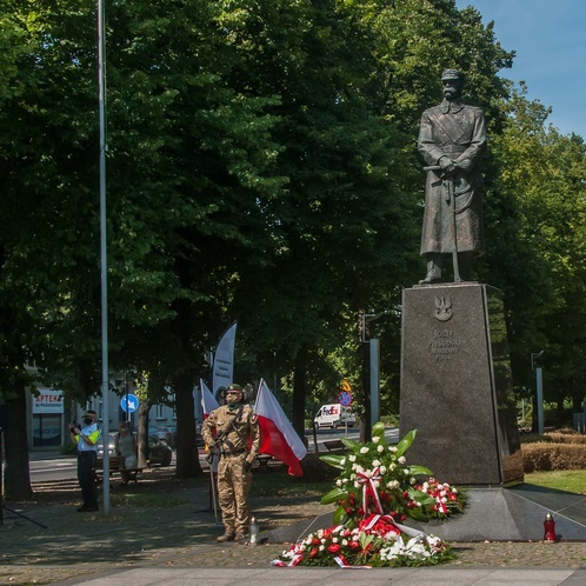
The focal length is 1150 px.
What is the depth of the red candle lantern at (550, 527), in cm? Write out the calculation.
Opposite edges: (549, 512), (550, 542)
Actual size ≈ 36.2 cm
Size in pixels = √((550 − 549)² + (542 − 512)²) = 30 px
Depth = focal length × actual size ÷ size in pixels = 1150 × 36.2 ÷ 30 = 1387.7 cm
